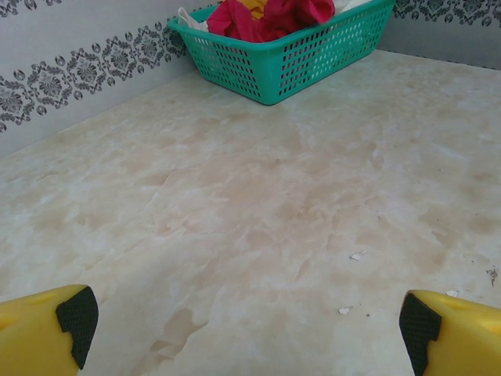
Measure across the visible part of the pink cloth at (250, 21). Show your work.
True size ≈ 17.1 cm
Opposite edges: (207, 21), (328, 21)
Size in pixels = 328 − 207 = 121 px
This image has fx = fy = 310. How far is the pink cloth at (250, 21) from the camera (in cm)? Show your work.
Distance from the camera = focal length × true size / size in pixels = 310 × 17.1 / 121 = 43.8 cm
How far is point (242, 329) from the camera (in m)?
0.231
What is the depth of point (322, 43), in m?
0.455
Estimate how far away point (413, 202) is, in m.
0.300
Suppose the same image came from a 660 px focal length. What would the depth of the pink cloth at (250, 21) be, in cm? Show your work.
Distance from the camera = focal length × true size / size in pixels = 660 × 17.1 / 121 = 93.3 cm
